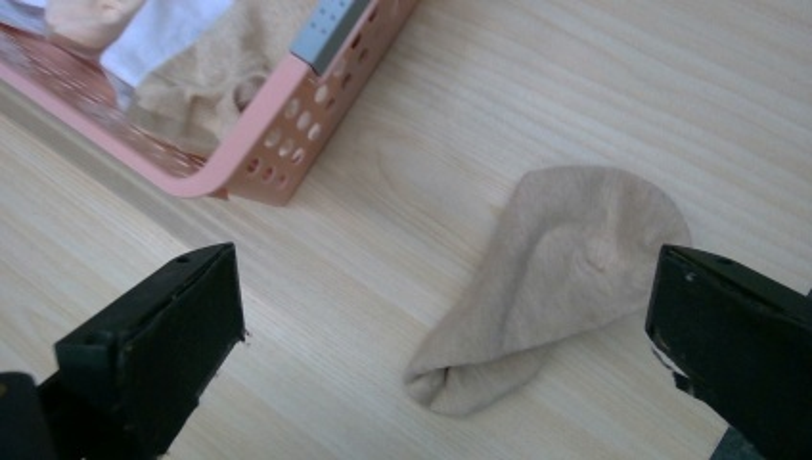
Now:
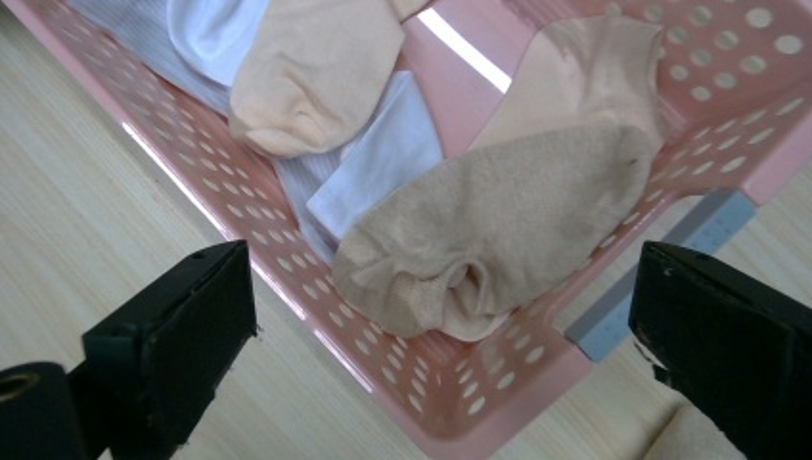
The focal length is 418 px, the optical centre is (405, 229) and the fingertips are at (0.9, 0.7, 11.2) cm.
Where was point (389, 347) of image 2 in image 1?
[174, 153]
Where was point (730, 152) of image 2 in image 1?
out of view
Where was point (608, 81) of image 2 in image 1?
out of view
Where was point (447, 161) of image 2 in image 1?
[234, 5]
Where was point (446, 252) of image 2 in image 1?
[240, 77]
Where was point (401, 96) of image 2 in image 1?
out of view
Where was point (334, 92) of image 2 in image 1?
out of view
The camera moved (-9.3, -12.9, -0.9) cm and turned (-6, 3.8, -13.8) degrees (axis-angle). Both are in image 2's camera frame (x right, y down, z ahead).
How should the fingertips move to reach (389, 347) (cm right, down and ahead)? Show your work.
Match in image 1: (174, 153)
Lens distortion: small
Corrected for the turn = (174, 153) rotated by (6, -3.8, 13.8) degrees = (161, 42)
Disparity in y = 42 - 347 = -305 px
Pixels from centre = 42 - 229 = -187 px
Depth = (focal length × move down - pixels from centre × move ahead) / disparity = (418 × (-12.9) - (-187) × (-0.9)) / (-305) = (-5392.2 - 168.3) / (-305) = -5560.5 / (-305) = 18.2 cm
Right of the camera = (x - centre x) × depth / focal length = (389 - 405) × 18.2 / 418 = -0.7 cm
Down from the camera = (y - centre y) × depth / focal length = (347 - 229) × 18.2 / 418 = 5.1 cm
From the fingertips = (right, down, depth) - fingertips = (-0.7, 5.1, 18.2) - (0.9, 0.7, 11.2) = (-1.6, 4.4, 7.0) cm
If I closed now, would that point be between the fingertips? no
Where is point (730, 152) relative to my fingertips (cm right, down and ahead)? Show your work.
Match in image 1: out of view, so can't triangulate
Depth by eye ≈ 16.6 cm
Right of the camera ≈ 13.1 cm
Down from the camera ≈ -3.1 cm
From the fingertips = (right, down, depth) - fingertips = (13.1, -3.1, 16.6) - (0.9, 0.7, 11.2) = (12.2, -3.8, 5.4) cm
If I closed now, would that point be between the fingertips? no
